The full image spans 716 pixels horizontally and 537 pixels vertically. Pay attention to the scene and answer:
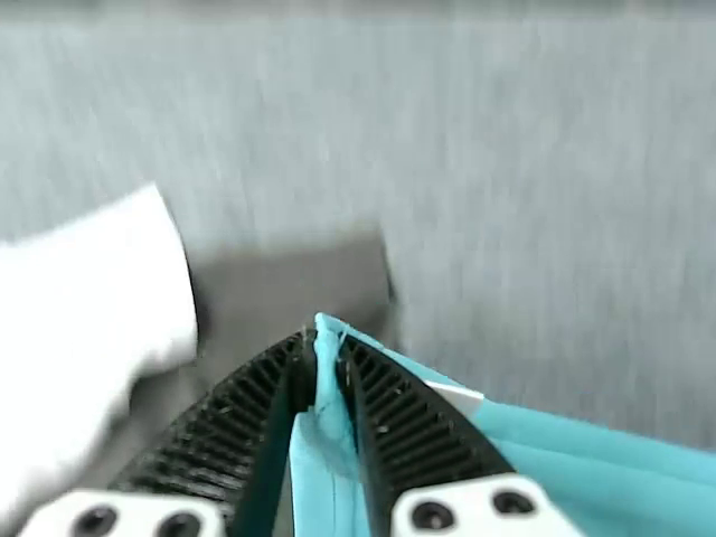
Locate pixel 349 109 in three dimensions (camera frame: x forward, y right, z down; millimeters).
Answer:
(313, 3, -94)

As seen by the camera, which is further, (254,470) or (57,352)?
(57,352)

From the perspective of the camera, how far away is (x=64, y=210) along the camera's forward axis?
0.315 meters

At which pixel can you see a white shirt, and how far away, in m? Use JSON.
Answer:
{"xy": [78, 302], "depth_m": 0.282}

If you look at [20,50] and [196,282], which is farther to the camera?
[20,50]

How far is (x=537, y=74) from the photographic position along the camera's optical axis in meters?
0.300

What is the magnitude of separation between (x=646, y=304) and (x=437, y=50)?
19.1 cm

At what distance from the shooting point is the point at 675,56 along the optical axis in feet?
0.957

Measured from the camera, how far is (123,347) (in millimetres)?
266

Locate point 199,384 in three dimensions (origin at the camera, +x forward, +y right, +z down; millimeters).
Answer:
(258, -73, 62)

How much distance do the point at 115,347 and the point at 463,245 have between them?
18.9 cm

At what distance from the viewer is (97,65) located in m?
0.362

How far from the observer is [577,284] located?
0.250 metres

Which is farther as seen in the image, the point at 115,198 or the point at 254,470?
the point at 115,198

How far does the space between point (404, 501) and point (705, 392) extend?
0.696 ft

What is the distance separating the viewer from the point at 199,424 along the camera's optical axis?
94 millimetres

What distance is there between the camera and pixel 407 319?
255 millimetres

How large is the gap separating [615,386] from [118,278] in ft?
0.846

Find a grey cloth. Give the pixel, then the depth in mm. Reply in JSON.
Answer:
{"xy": [291, 280], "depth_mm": 275}
